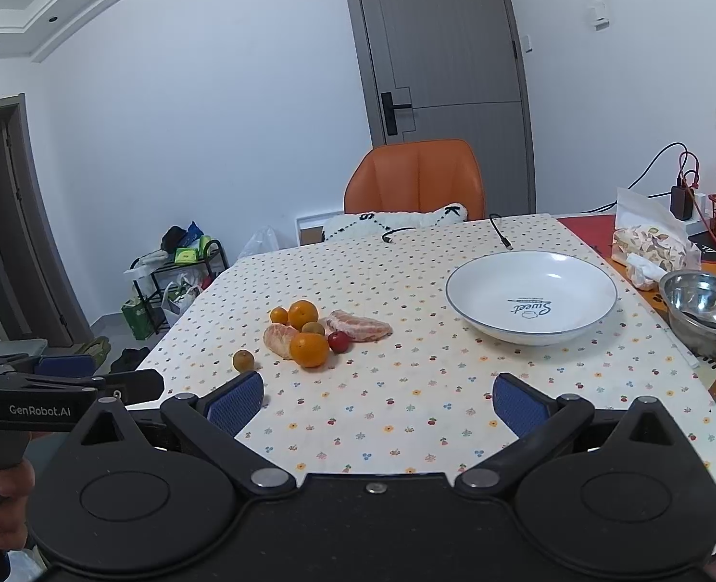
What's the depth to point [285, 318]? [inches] Its depth is about 19.2 inches.
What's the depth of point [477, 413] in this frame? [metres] Looks like 0.287 metres.
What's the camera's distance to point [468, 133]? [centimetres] Depth: 175.4 centimetres.
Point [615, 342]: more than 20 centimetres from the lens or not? yes
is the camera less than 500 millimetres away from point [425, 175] no
